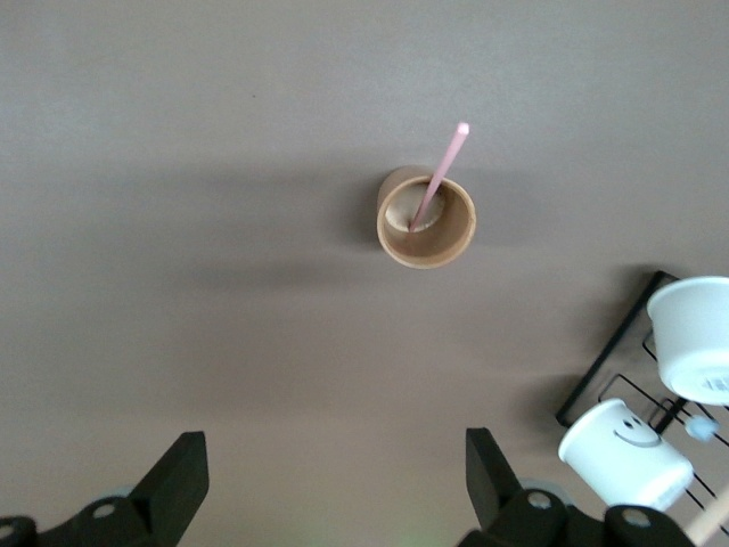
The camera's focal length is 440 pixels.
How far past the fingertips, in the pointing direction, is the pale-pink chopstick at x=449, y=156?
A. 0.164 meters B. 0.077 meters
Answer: A
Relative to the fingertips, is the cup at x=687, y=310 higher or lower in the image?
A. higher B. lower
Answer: A
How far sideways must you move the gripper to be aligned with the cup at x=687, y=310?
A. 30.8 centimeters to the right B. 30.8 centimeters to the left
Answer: A
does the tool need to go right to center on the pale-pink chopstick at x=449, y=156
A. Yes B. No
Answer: A
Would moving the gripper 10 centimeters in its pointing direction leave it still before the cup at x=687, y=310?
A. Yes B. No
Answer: A
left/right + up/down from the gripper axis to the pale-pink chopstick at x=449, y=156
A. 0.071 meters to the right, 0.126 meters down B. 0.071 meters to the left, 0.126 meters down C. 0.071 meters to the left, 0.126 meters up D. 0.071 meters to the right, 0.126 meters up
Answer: D
